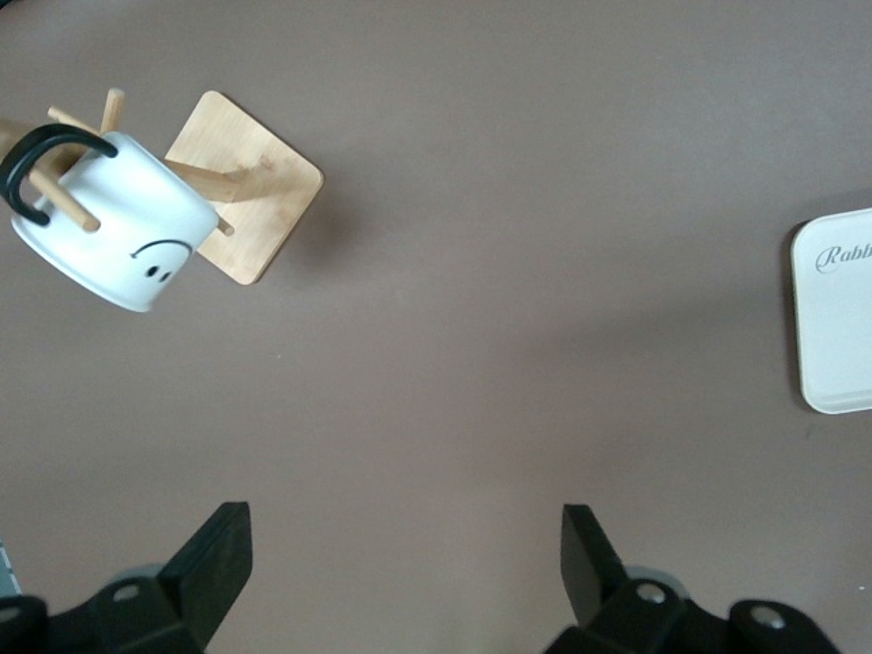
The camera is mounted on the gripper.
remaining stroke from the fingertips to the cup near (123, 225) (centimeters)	16.7
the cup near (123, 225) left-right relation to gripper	left
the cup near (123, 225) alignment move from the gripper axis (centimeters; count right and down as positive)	(-18.4, -11.4)
